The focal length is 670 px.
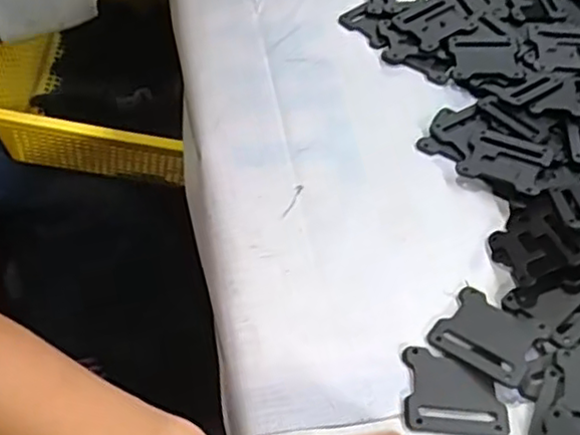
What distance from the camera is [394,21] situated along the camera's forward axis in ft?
1.664

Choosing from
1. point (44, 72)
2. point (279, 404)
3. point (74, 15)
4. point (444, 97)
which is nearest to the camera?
point (279, 404)

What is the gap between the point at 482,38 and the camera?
19.44 inches

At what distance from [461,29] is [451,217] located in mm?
169

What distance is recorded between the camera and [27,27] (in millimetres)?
544

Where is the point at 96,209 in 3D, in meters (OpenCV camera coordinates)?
(-0.199, -0.008, 0.689)

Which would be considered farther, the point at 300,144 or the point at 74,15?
the point at 74,15

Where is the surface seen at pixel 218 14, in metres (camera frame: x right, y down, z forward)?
(-0.054, -0.152, 0.501)

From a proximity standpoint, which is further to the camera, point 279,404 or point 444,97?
point 444,97

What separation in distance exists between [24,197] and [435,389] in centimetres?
48.8

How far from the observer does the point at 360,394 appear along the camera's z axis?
1.099 ft

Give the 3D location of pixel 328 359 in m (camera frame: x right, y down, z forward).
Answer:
(0.020, 0.073, 0.346)

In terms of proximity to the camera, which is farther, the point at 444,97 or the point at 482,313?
the point at 444,97

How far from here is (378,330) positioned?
1.170 feet

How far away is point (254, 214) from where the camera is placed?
0.399 m

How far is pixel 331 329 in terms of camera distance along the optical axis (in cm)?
35.6

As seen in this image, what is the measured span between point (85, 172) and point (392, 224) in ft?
1.231

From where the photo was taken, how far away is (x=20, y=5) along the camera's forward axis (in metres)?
0.522

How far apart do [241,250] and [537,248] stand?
0.543ft

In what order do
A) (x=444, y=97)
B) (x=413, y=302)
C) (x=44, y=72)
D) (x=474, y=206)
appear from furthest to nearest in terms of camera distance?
(x=44, y=72) → (x=444, y=97) → (x=474, y=206) → (x=413, y=302)

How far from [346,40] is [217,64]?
4.07 inches

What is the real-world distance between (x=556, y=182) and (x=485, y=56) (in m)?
0.116

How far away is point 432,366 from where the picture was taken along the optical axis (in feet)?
1.141
